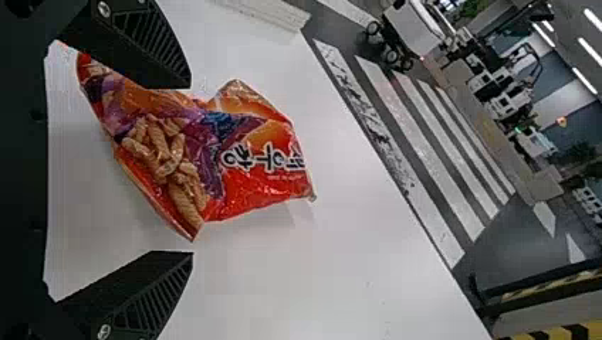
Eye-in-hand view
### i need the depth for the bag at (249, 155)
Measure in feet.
Roughly 1ft.

